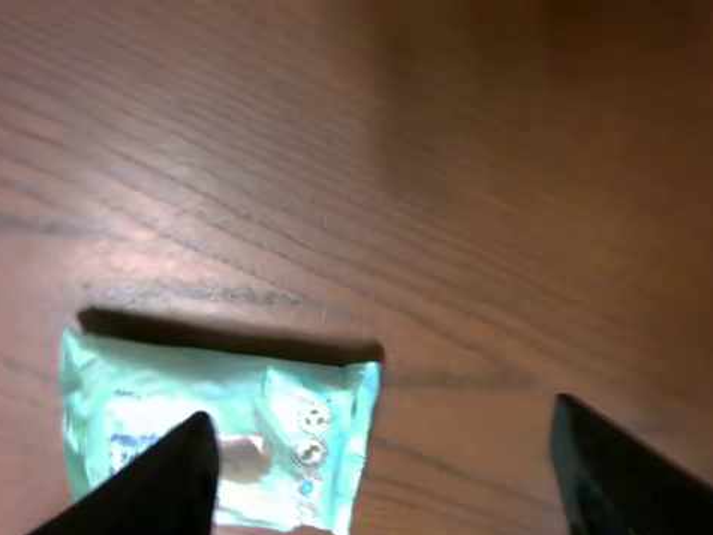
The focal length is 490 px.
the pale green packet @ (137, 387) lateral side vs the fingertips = left
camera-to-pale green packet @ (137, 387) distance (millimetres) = 181
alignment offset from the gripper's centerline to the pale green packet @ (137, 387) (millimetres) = left by 88, then down by 45
